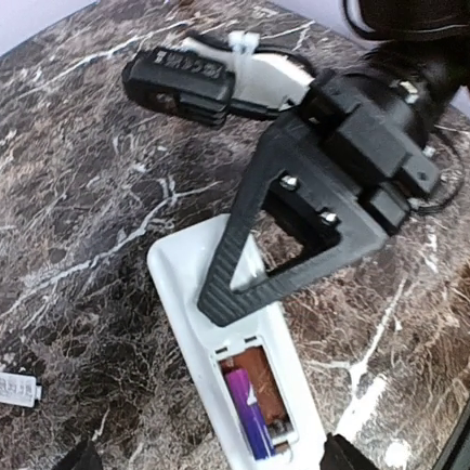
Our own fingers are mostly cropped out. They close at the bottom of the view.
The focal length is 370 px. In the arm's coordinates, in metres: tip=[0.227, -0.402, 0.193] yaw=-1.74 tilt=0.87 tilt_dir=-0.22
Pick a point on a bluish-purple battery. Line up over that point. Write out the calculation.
Bluish-purple battery: pixel (238, 381)
Going straight down, the gripper lands at: (200, 441)
Gap right in the picture ≈ 0.015 m
Gap up in the picture ≈ 0.030 m
Picture right, in the arm's axes = (cos(yaw), sin(yaw)) = (cos(-1.74), sin(-1.74)) = (-0.168, -0.986)
Picture up, in the arm's axes = (-sin(yaw), cos(yaw)) = (0.986, -0.168)
Move = gap right × picture right + gap up × picture up = 0.015 × (-0.168, -0.986) + 0.030 × (0.986, -0.168) = (0.027, -0.020) m
Goal = tip + move = (0.227, -0.402) + (0.027, -0.020) = (0.254, -0.422) m
Length of the move = √(0.027² + (-0.020)²) = 0.034 m
Lined up already (within 0.02 m)? 0.034 ≥ 0.02, so no
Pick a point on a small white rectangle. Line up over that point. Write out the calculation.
Small white rectangle: pixel (10, 389)
Going straight down, the gripper lands at: (200, 441)
Gap right in the picture ≈ -0.149 m
Gap up in the picture ≈ 0.031 m
Picture right, in the arm's axes = (cos(yaw), sin(yaw)) = (cos(-1.74), sin(-1.74)) = (-0.168, -0.986)
Picture up, in the arm's axes = (-sin(yaw), cos(yaw)) = (0.986, -0.168)
Move = gap right × picture right + gap up × picture up = -0.149 × (-0.168, -0.986) + 0.031 × (0.986, -0.168) = (0.056, 0.142) m
Goal = tip + move = (0.227, -0.402) + (0.056, 0.142) = (0.283, -0.260) m
Length of the move = √(0.056² + 0.142²) = 0.153 m
Lined up already (within 0.02 m)? 0.153 ≥ 0.02, so no
